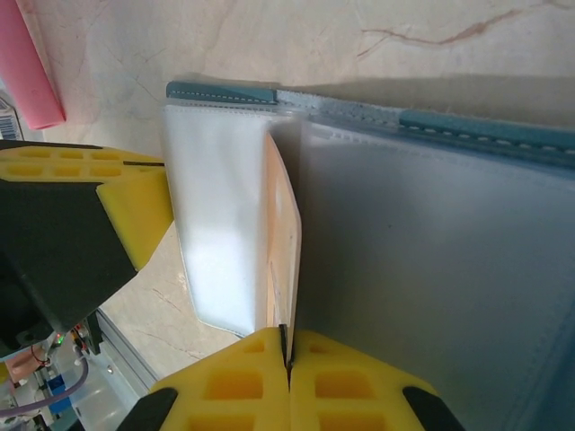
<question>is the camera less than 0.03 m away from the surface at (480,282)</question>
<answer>No</answer>
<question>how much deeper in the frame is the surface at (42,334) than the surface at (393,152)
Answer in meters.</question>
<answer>The additional distance from the camera to the surface at (42,334), beyond the surface at (393,152), is 0.049 m.</answer>
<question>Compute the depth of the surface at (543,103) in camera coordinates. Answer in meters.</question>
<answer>The surface at (543,103) lies at roughly 0.060 m from the camera.</answer>
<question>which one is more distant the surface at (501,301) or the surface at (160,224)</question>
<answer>Of the pair the surface at (501,301) and the surface at (160,224), the one farther out is the surface at (160,224).</answer>
